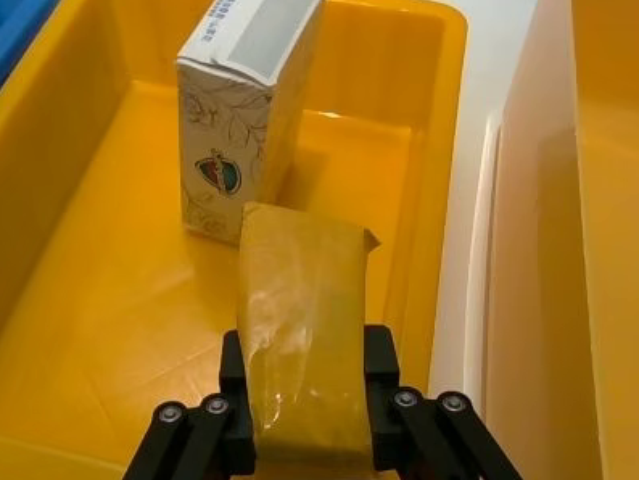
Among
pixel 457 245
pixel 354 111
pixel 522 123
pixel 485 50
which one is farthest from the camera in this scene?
pixel 485 50

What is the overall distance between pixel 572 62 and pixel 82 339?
0.207 m

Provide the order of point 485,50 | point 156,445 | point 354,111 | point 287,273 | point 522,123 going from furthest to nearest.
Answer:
point 485,50
point 354,111
point 522,123
point 287,273
point 156,445

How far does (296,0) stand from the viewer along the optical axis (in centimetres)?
23.8

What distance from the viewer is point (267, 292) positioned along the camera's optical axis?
0.533ft

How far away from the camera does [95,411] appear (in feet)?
0.783

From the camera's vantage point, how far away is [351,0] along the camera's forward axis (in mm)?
290

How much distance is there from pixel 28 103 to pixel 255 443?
0.180 m

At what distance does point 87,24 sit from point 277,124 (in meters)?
0.119

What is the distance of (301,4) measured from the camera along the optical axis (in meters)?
0.237

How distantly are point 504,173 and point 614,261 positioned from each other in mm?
68

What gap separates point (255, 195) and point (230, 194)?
11mm

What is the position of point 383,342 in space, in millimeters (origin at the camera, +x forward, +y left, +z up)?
(166, -17, -27)

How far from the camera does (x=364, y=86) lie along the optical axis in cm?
32.2

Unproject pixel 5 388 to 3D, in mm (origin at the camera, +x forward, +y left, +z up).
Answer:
(242, 126, -60)

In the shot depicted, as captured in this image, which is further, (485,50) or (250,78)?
(485,50)

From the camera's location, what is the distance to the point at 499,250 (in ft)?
0.897

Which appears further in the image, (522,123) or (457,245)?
(457,245)

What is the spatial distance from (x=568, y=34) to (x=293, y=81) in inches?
3.70

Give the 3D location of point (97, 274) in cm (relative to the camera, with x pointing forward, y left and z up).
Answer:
(27.6, 9.9, -1.5)

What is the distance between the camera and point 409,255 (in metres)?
0.225

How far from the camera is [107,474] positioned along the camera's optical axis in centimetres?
16.0

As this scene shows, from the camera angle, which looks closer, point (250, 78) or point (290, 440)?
point (290, 440)
